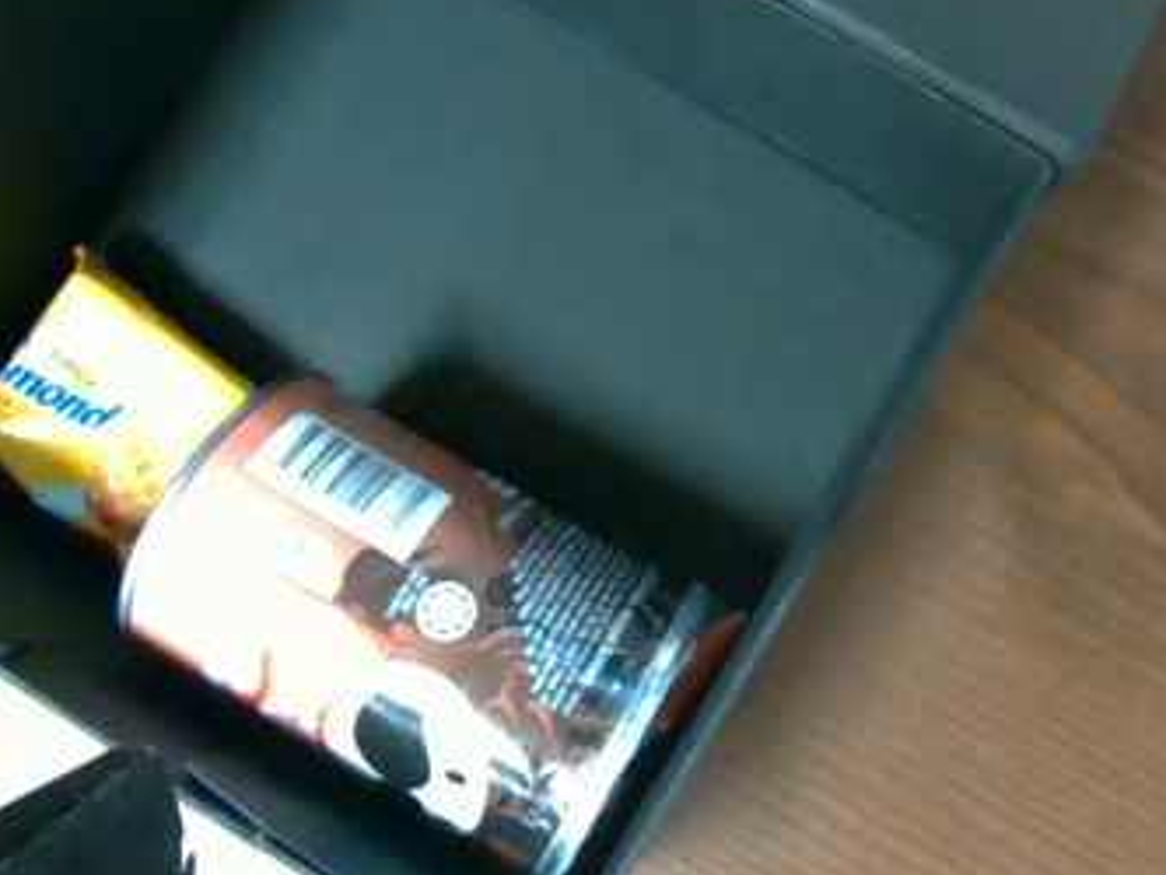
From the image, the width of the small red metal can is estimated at 6.2cm.
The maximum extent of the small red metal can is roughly 10.1cm.
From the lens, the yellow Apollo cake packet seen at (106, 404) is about 25.5cm away.
